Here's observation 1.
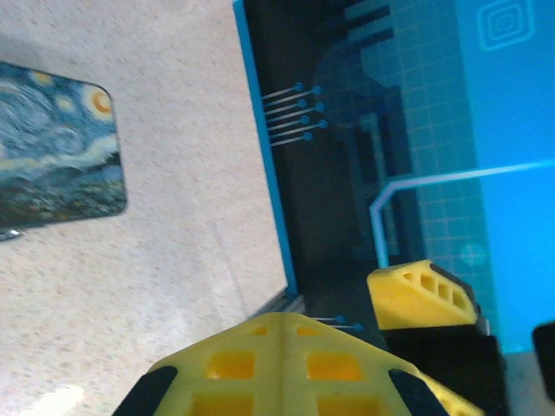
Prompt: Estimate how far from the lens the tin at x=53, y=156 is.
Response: Roughly 0.280m.

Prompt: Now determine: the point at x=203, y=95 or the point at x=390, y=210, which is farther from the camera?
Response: The more distant is the point at x=390, y=210.

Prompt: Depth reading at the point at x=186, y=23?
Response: It's roughly 0.570m from the lens.

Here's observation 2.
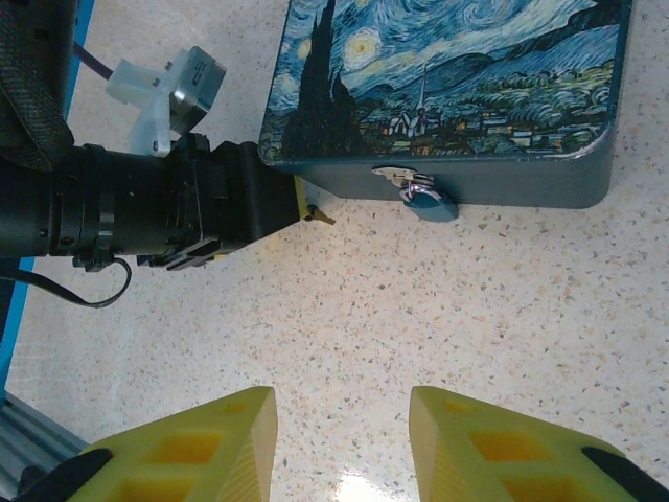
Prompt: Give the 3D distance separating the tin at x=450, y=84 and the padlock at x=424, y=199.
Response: About 0.062m apart.

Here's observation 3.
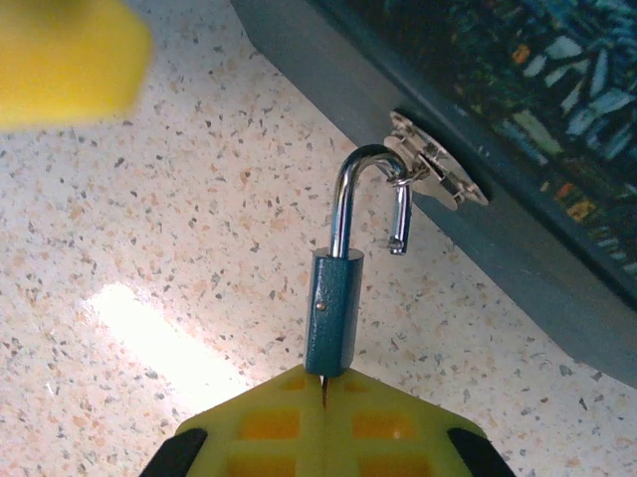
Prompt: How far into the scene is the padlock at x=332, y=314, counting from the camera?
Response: Estimated at 0.079m.

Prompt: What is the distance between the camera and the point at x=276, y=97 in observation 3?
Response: Approximately 0.135m.

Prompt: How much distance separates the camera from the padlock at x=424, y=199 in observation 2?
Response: I'd say 0.220m.

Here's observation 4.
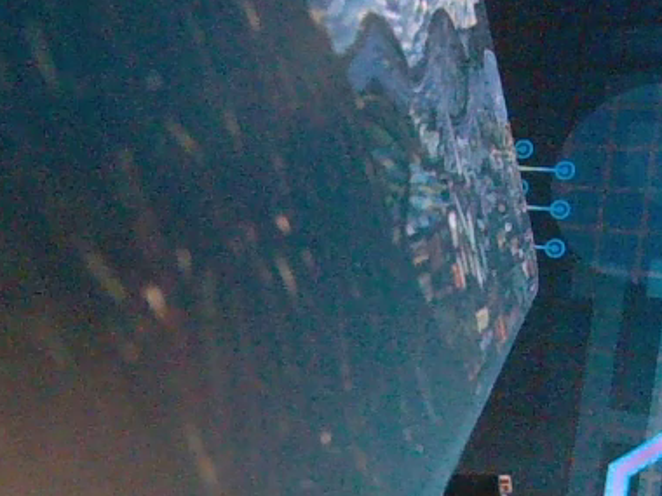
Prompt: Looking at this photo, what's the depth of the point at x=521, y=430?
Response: Its depth is about 0.674m.

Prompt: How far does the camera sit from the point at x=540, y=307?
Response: The depth is 0.677m.

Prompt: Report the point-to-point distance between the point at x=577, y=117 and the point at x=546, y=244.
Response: Best guess: 0.122m.

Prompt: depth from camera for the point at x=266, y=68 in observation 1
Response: 0.774m or so.

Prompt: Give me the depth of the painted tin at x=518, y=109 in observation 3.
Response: 0.055m.

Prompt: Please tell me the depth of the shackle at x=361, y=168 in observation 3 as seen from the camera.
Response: It's roughly 0.079m from the lens.

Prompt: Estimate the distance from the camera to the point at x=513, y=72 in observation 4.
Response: Maybe 0.699m.

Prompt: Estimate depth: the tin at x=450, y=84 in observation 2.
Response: Approximately 0.175m.

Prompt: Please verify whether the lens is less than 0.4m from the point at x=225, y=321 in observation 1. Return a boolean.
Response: False

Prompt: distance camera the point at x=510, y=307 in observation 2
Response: Depth: 0.215m.

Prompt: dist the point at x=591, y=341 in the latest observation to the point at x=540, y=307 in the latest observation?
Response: It comes to 0.054m.

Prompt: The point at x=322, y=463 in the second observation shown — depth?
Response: Around 0.260m.

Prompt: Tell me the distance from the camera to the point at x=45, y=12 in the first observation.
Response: 0.365m.

